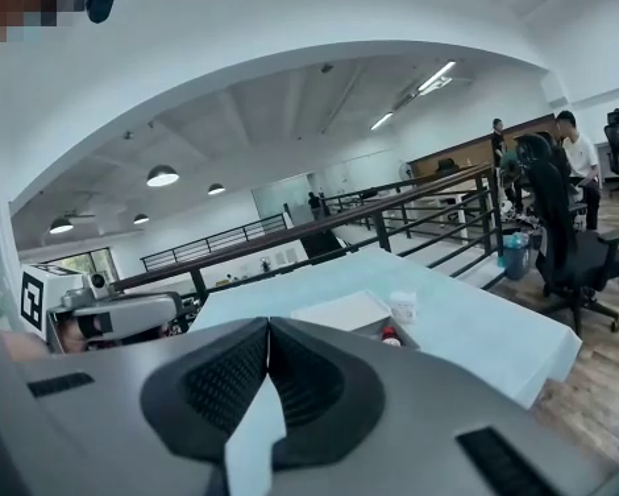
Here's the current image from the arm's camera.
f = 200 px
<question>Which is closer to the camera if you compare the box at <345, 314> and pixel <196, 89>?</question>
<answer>The box at <345, 314></answer>
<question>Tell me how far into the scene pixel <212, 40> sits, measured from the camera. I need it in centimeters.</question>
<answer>80.4 cm</answer>
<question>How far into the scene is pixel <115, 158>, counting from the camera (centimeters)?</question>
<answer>279.1 cm</answer>
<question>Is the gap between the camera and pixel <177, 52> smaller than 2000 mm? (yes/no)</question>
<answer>Yes</answer>
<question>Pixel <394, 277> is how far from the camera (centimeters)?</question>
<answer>79.1 cm</answer>
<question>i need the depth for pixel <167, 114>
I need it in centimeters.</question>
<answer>255.3 cm</answer>
